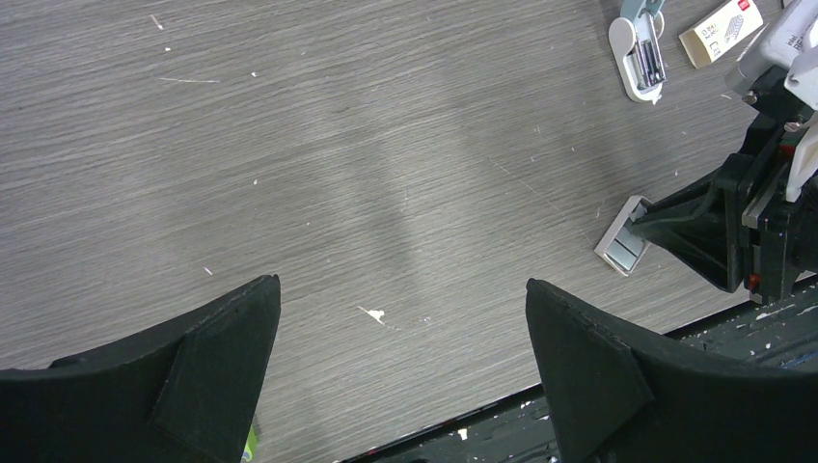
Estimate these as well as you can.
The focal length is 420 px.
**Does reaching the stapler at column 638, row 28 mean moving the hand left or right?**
right

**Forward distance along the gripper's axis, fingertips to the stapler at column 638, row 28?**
8.9 inches

